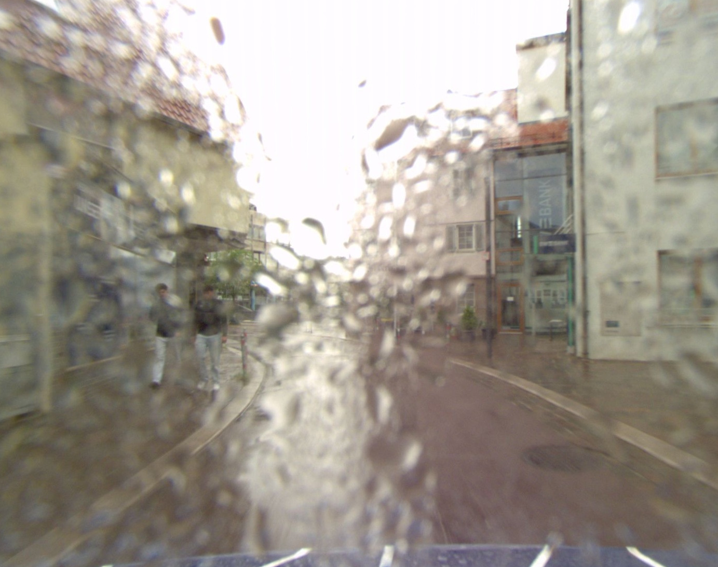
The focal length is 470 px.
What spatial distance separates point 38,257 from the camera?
5.85 metres

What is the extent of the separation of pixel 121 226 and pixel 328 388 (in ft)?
15.3

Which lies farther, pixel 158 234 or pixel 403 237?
pixel 403 237

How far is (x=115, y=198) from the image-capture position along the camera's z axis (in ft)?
25.6

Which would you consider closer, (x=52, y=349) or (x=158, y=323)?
(x=52, y=349)

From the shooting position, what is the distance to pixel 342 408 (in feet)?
24.6

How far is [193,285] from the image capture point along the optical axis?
48.5 ft

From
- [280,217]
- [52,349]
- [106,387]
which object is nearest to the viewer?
[52,349]

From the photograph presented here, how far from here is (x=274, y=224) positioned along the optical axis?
2710 inches

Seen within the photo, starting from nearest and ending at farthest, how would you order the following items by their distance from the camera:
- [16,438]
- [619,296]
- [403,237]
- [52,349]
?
[16,438]
[52,349]
[619,296]
[403,237]

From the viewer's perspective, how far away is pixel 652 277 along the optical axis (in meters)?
10.2

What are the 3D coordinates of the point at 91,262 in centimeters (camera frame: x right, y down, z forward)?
(-383, -28, 717)

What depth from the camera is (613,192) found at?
1067 centimetres

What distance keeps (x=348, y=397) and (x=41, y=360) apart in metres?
4.54

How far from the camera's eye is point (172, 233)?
11.5 metres

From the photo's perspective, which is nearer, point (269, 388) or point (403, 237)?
point (269, 388)

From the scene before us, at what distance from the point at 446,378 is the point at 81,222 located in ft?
22.5

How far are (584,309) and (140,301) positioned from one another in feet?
31.1

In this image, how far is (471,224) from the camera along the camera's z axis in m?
21.0

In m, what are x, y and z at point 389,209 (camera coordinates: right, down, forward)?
(1.50, -3.31, 21.72)

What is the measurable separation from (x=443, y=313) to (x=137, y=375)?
11.2 m

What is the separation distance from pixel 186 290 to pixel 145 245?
541cm

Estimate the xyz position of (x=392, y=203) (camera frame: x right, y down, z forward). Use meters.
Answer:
(1.62, -3.58, 21.66)
